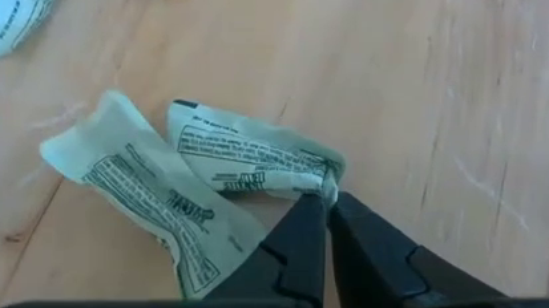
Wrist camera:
Whats the length of the pale green packet at x=249, y=155
(Unit: cm)
4.6

Does the pale green packet at x=249, y=155 measure less than 4 centimeters from side to side? True or false?
True

